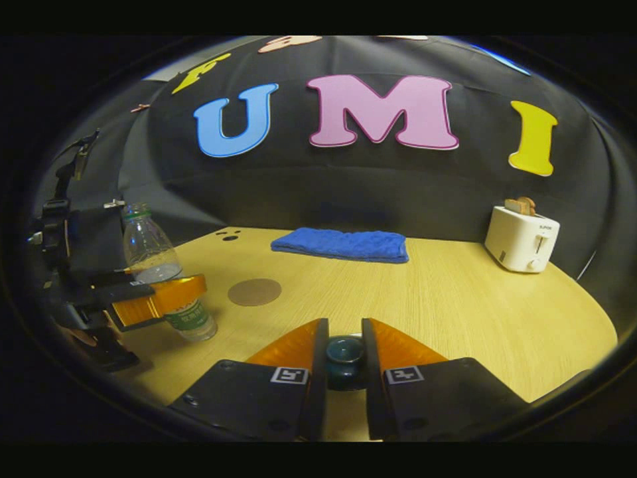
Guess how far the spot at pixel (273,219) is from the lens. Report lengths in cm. ~73.8 centimetres.
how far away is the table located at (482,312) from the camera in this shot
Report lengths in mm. ~254 millimetres.
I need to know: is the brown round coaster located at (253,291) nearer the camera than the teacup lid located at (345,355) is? No.
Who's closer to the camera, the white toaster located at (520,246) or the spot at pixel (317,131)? The white toaster located at (520,246).
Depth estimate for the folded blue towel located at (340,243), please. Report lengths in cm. ~57.3 centimetres.
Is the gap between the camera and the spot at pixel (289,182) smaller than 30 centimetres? No.
